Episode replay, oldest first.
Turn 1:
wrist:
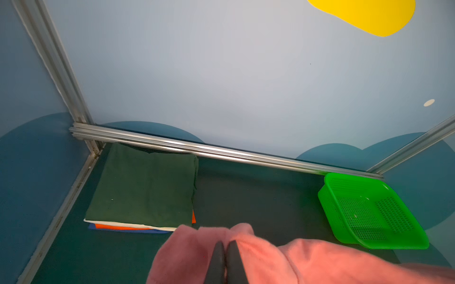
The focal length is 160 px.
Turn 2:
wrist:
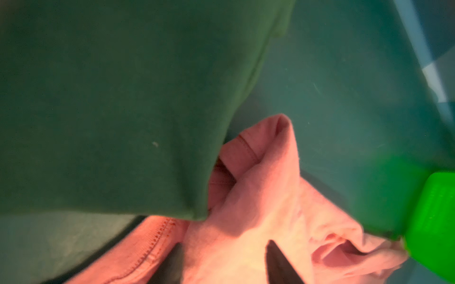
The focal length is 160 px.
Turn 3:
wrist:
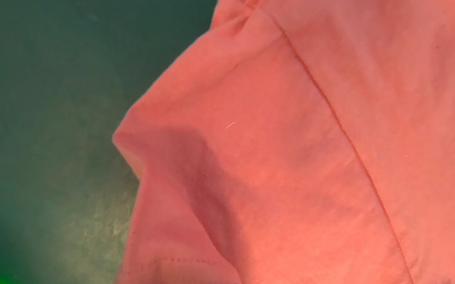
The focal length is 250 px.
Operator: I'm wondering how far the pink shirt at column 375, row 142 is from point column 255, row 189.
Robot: ~7.2 centimeters
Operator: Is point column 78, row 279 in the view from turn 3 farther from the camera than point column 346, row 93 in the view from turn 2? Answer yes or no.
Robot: No
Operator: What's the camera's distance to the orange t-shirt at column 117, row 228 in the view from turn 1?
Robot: ~40.9 centimeters
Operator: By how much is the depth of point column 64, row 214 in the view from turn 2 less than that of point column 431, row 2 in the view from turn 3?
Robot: 3.2 centimeters
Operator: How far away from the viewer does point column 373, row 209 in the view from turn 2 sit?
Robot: ~28.9 centimeters
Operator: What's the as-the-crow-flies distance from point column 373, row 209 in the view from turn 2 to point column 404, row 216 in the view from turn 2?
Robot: ~18.4 centimeters
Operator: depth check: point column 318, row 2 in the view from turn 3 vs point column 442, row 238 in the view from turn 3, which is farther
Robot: Point column 442, row 238 in the view from turn 3
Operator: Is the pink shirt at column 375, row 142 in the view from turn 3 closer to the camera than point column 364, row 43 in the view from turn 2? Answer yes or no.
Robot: Yes
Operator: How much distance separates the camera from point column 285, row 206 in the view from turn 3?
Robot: ~14.0 centimeters
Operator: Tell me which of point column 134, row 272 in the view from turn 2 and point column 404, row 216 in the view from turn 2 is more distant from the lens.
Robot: Point column 404, row 216 in the view from turn 2
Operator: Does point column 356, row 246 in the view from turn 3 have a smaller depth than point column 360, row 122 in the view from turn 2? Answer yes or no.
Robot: Yes
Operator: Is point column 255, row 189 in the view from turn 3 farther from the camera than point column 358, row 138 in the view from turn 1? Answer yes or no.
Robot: No
